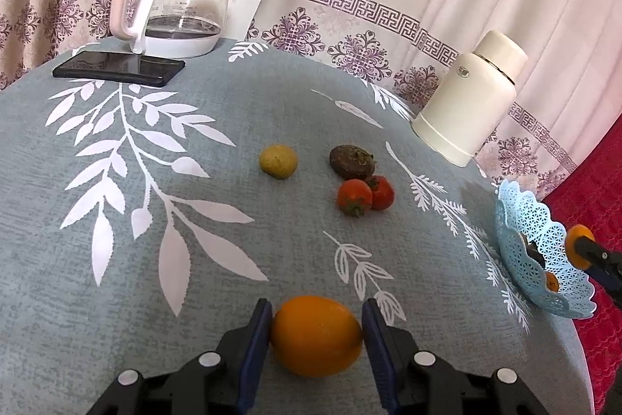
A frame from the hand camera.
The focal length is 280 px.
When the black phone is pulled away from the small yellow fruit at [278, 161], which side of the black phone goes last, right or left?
Right
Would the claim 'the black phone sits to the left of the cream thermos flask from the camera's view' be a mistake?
No
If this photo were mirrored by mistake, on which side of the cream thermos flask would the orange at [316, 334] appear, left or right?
Right
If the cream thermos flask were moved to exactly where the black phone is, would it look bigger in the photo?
Yes
